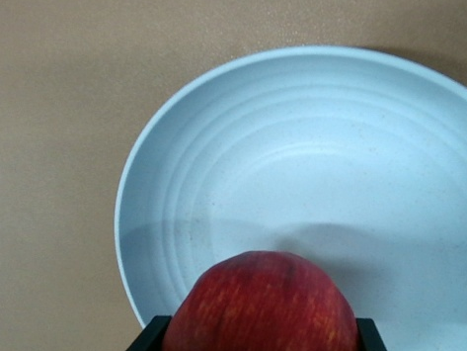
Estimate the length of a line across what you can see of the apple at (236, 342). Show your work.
Actual size ≈ 6.4 cm
Endpoints: (163, 342), (357, 342)
Size in the image = 357 - 163 = 194 px
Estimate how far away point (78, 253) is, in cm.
24.0
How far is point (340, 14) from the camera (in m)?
0.146
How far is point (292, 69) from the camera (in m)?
0.141
